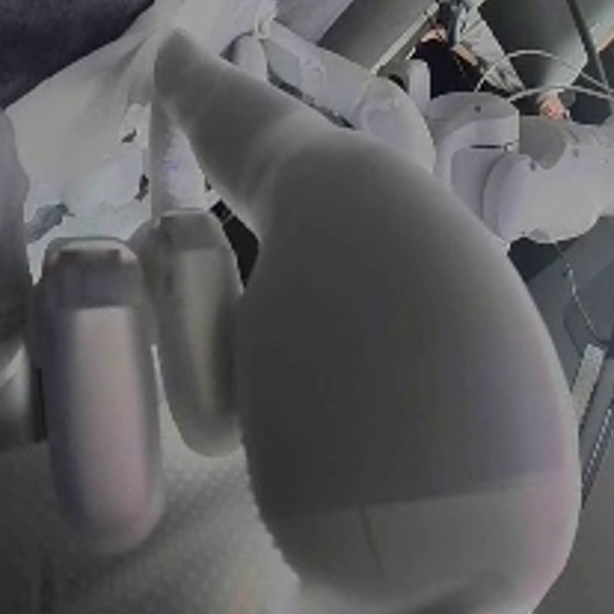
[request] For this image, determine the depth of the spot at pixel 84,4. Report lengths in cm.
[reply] Roughly 8 centimetres from the viewpoint.
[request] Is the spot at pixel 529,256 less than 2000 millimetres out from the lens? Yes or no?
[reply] no
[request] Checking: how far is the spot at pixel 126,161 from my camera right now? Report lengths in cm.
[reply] Somewhere near 17 centimetres.
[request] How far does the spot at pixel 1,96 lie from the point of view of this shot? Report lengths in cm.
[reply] Roughly 8 centimetres.
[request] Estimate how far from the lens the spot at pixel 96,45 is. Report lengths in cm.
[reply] That's 9 centimetres.
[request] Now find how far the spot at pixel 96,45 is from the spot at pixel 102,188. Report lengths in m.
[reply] Roughly 0.08 metres in a straight line.
